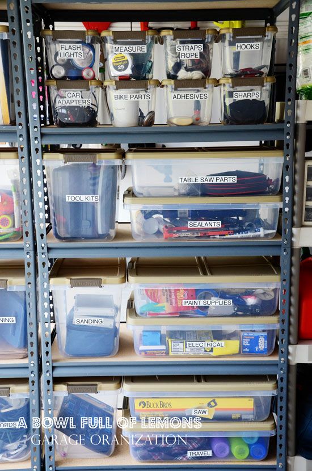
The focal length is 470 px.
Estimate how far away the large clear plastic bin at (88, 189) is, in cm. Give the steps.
Edge pixels: (83, 149), (83, 240)
Real size: about 30.5 cm
Size in the image = 240 - 149 = 91 px
Depth = focal length * real size / size in the image = 470 * 30.5 / 91 = 157.5 cm
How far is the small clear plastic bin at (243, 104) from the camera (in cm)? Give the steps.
Edge pixels: (218, 81), (274, 81)
Real size: about 18.0 cm
Size in the image = 274 - 218 = 56 px
Depth = focal length * real size / size in the image = 470 * 18.0 / 56 = 151.1 cm
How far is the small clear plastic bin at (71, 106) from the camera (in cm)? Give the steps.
Edge pixels: (46, 84), (102, 84)
Real size: about 18.1 cm
Size in the image = 102 - 46 = 56 px
Depth = focal length * real size / size in the image = 470 * 18.1 / 56 = 151.9 cm
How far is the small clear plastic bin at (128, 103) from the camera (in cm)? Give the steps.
Edge pixels: (104, 85), (159, 85)
Real size: about 17.7 cm
Size in the image = 159 - 104 = 55 px
Depth = focal length * real size / size in the image = 470 * 17.7 / 55 = 151.3 cm
